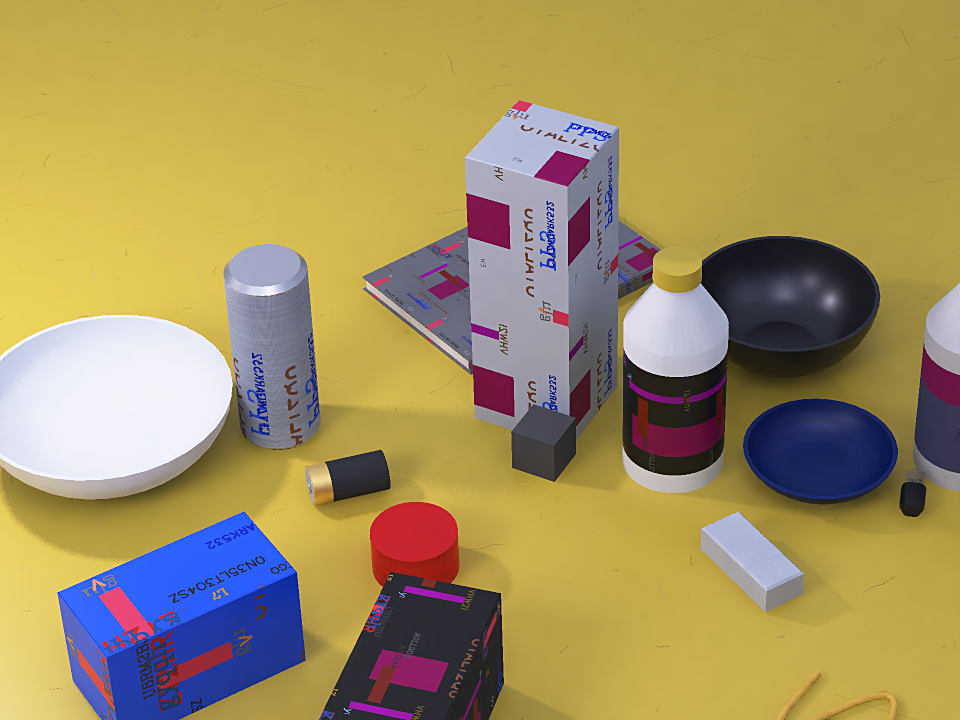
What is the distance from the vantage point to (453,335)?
1792mm

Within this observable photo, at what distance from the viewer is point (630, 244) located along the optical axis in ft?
6.127

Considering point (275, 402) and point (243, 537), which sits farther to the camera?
point (275, 402)

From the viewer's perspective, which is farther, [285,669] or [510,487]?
[510,487]

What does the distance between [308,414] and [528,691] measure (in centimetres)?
26.9

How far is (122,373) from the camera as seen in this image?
1764mm

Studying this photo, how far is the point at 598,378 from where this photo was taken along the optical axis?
1.724 meters

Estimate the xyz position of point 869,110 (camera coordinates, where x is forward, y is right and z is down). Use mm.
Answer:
(2013, 298, -191)

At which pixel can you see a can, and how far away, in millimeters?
[272, 346], 1662 millimeters

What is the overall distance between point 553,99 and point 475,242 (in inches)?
16.34

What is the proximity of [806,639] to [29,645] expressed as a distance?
46.7 centimetres

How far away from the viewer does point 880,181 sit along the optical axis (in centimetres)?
193.9

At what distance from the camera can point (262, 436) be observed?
67.36 inches

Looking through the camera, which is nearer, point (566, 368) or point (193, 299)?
point (566, 368)

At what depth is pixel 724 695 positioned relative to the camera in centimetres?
153.8

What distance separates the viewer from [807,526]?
1650 millimetres

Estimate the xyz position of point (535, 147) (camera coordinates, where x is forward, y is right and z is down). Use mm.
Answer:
(1615, 34, -130)

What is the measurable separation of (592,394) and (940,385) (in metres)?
0.231

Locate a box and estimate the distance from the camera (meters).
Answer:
(184,624), 1.494 meters
